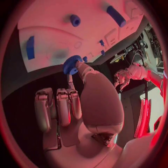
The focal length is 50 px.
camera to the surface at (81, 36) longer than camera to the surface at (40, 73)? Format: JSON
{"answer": false}
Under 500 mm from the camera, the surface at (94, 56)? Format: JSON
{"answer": true}
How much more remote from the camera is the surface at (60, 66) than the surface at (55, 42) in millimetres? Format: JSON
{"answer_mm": 129}
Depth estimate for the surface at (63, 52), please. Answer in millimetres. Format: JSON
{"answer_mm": 124}
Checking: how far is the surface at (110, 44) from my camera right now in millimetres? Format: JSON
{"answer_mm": 190}
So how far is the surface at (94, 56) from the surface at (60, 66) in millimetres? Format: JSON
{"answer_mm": 217}
